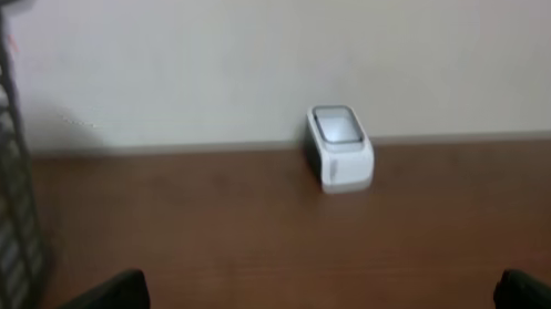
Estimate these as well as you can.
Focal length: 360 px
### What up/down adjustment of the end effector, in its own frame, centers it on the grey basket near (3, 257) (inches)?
Down 4.2 inches.

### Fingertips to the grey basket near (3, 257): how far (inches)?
11.4 inches.

